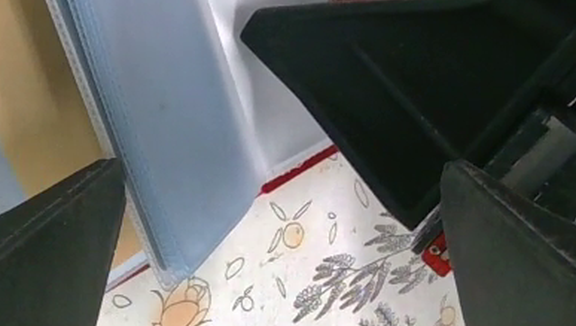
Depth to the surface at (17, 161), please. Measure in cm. 16.2 centimetres
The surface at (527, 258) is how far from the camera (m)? 0.098 metres
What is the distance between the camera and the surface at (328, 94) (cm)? 18.8 centimetres
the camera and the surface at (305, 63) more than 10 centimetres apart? yes
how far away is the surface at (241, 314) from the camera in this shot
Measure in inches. 8.7 inches
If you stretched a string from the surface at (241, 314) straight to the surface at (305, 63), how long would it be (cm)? 8.9 centimetres
